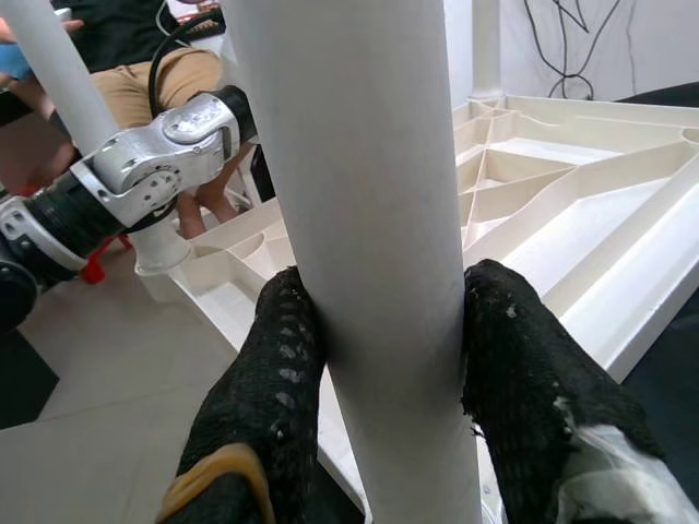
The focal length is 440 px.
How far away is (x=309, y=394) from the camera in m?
0.068

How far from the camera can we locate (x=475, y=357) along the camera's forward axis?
8.0 cm

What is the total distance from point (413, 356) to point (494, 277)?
21 mm

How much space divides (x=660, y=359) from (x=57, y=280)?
38.7 cm

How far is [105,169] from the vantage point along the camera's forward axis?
0.298 metres

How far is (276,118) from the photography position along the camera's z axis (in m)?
0.067

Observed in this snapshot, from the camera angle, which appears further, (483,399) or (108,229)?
(108,229)

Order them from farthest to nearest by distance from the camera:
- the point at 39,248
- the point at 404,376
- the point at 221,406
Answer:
the point at 39,248 → the point at 404,376 → the point at 221,406

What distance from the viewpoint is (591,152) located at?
0.453 metres

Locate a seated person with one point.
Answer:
(165, 64)

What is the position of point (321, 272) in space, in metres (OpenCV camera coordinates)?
(-0.005, 0.003, 0.077)

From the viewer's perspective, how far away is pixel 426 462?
0.315 feet

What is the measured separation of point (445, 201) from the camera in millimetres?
73

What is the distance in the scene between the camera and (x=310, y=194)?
0.070m

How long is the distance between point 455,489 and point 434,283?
0.059m

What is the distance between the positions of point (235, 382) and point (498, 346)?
0.137 ft

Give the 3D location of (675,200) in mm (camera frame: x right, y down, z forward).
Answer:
(250, -43, 337)

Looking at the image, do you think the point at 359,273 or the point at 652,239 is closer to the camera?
the point at 359,273
